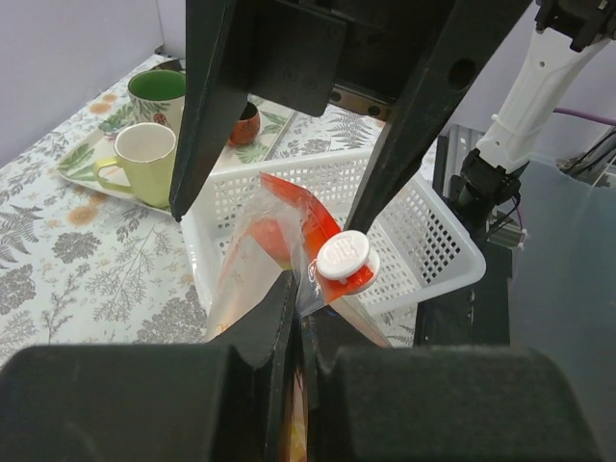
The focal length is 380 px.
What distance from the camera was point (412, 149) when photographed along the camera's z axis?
127 mm

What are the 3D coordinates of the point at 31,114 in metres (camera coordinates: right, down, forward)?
(-0.472, -0.211, 0.653)

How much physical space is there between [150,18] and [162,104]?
1.429 ft

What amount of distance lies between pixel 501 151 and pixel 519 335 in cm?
26.4

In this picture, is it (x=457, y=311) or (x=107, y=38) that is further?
(x=107, y=38)

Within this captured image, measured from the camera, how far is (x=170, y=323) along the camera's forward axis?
1.580 feet

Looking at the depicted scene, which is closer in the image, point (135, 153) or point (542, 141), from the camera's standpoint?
point (135, 153)

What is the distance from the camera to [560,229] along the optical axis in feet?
2.278

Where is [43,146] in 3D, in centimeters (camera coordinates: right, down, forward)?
(-45.3, -15.5, 65.8)

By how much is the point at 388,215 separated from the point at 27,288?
0.527 metres

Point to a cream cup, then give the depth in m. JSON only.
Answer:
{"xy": [144, 159], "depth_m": 0.548}

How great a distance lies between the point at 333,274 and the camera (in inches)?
3.84

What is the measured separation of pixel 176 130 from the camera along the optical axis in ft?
2.073

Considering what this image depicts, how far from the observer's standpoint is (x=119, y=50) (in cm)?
81.0

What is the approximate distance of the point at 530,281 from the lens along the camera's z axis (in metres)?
0.604

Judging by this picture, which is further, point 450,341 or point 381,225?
point 381,225

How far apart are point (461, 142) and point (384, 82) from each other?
0.758 meters

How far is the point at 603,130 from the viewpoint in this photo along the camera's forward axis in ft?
2.530
